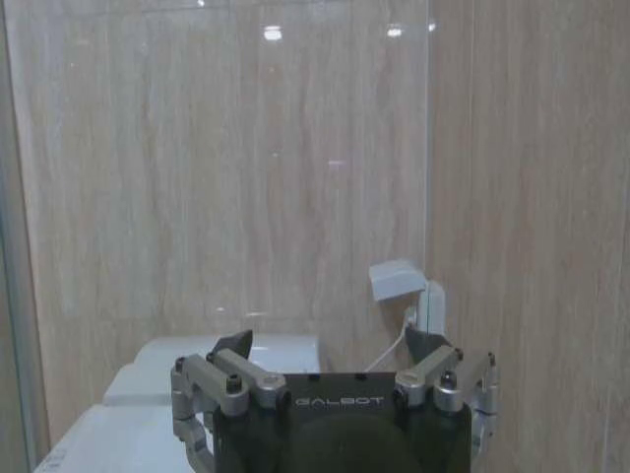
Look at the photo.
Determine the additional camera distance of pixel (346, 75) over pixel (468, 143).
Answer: approximately 8.8 in
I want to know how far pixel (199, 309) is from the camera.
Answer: approximately 33.3 in
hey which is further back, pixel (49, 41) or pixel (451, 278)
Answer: pixel (49, 41)
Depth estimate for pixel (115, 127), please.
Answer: approximately 31.8 in
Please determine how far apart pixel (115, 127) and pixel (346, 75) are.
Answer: approximately 23.6 in
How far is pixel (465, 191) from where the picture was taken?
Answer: approximately 22.4 in
